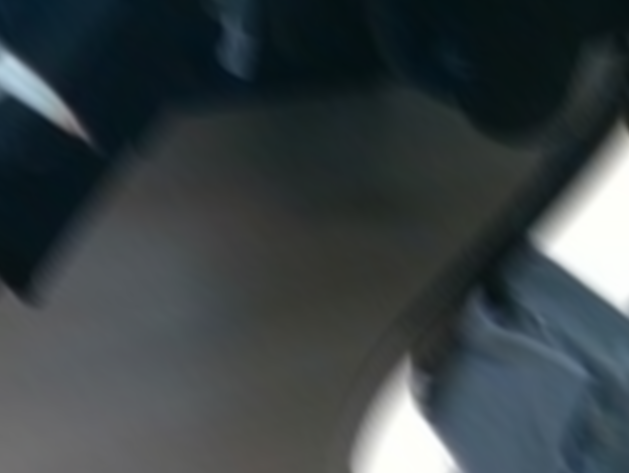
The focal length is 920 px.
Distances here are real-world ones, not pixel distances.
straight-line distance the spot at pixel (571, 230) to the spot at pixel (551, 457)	9 in
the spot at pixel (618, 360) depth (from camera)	3 in
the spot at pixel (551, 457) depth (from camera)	3 in
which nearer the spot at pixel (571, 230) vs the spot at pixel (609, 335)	The spot at pixel (609, 335)
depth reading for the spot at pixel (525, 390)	3 in
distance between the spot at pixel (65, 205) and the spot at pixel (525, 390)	2 in
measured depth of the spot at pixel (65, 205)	4 in
